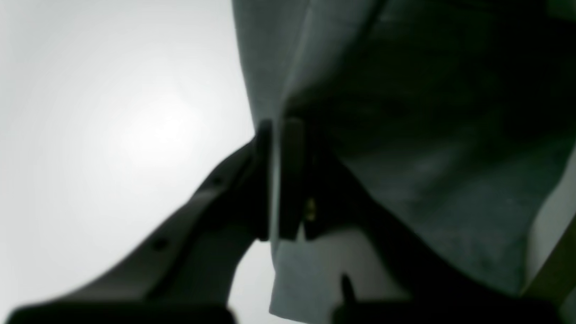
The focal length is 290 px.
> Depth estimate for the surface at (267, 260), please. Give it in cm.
18.8 centimetres.
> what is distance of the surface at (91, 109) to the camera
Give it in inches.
6.1 inches.
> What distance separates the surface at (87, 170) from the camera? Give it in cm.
17.2 centimetres.
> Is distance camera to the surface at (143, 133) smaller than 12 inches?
Yes.
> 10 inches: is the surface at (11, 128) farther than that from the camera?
No.
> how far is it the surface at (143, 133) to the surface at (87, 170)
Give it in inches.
1.9 inches.
